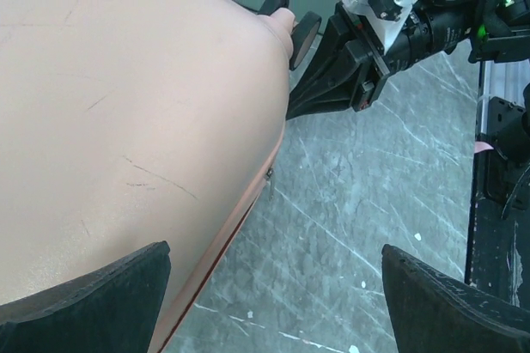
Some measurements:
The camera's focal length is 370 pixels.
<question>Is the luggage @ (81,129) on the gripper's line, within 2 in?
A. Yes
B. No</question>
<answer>B.</answer>
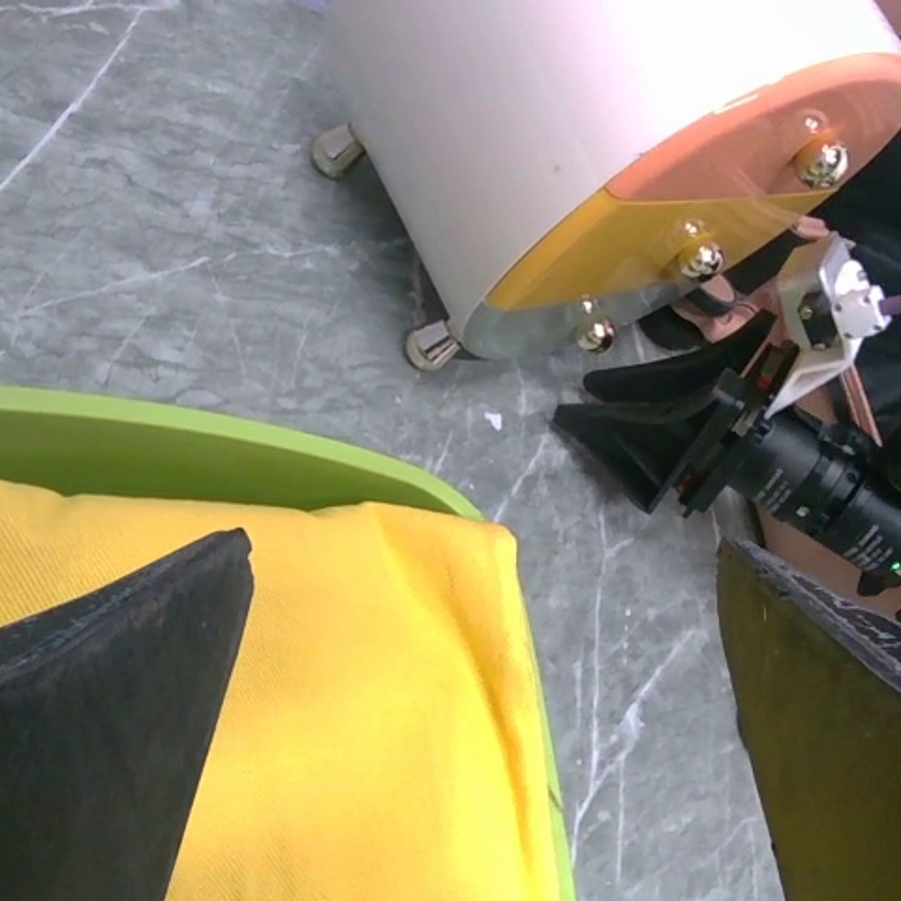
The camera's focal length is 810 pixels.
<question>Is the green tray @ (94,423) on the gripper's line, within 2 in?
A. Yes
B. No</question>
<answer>B.</answer>
